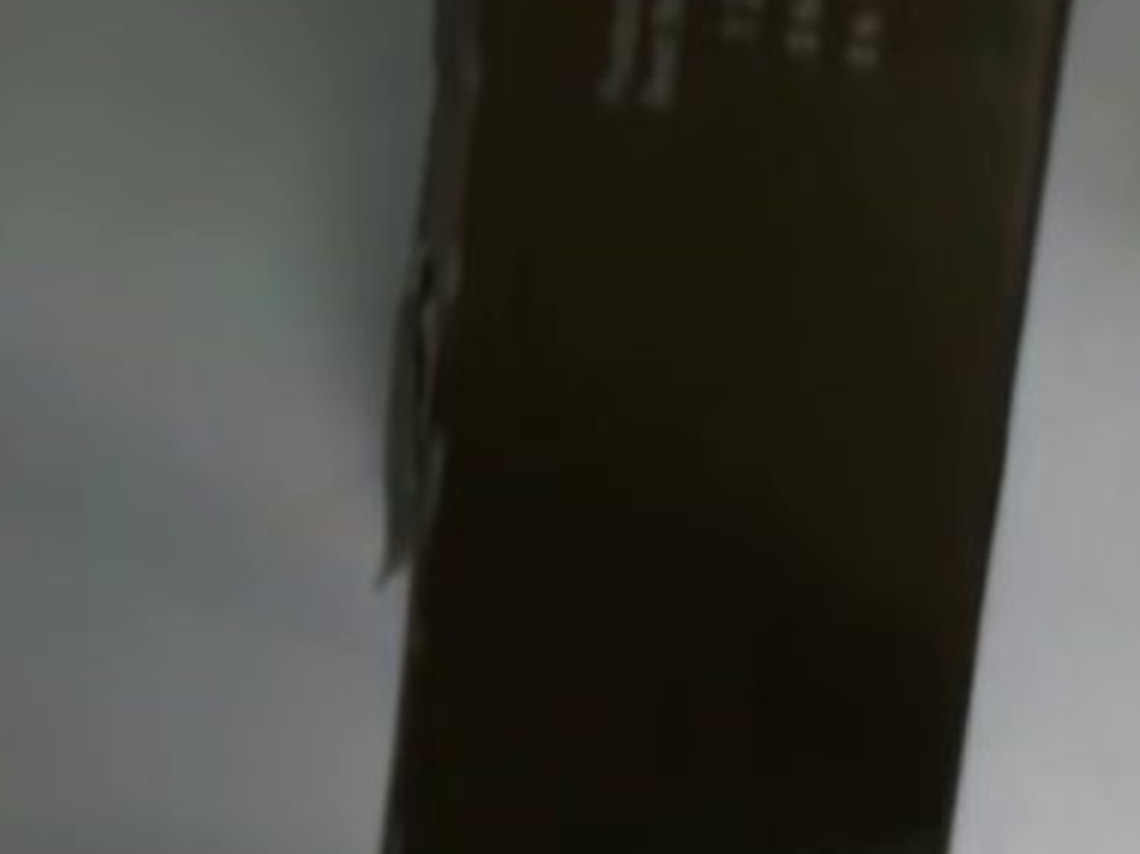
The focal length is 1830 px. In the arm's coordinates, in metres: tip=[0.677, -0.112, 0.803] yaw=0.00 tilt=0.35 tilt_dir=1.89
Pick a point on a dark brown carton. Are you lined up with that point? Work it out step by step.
Dark brown carton: pixel (798, 260)
Going straight down, the gripper lands at: (600, 654)
Error right in the picture ≈ 0.012 m
Error up in the picture ≈ 0.028 m
Picture right, in the arm's axes = (cos(yaw), sin(yaw)) = (cos(0.00), sin(0.00)) = (1.000, 0.000)
Picture up, in the arm's axes = (-sin(yaw), cos(yaw)) = (0.000, 1.000)
Move = error right × picture right + error up × picture up = 0.012 × (1.000, 0.000) + 0.028 × (0.000, 1.000) = (0.012, 0.028) m
Goal = tip + move = (0.677, -0.112) + (0.012, 0.028) = (0.689, -0.084) m
Distance to move = √(0.012² + 0.028²) = 0.030 m
Lined up (within 0.02 m)? 0.030 ≥ 0.02, so no
